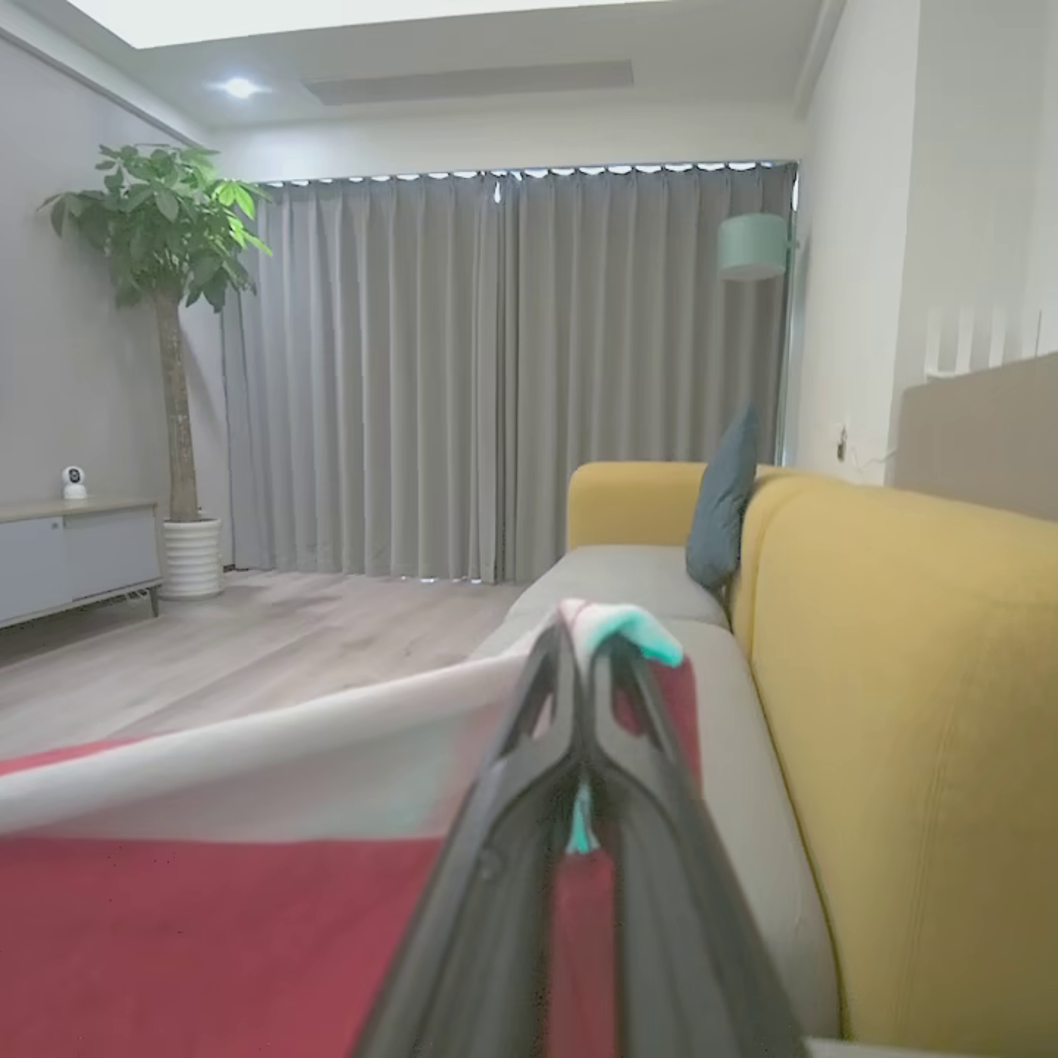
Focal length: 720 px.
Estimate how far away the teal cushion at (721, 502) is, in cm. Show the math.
Real size: about 45.8 cm
Opposite edges: (706, 587), (738, 417)
Size in the image = sqrt((738 - 706)^2 + (587 - 417)^2) = 173 px
Distance from the camera = focal length * real size / size in the image = 720 * 45.8 / 173 = 190.6 cm
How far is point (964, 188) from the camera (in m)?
1.597
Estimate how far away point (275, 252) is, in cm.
376.9
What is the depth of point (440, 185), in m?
3.595
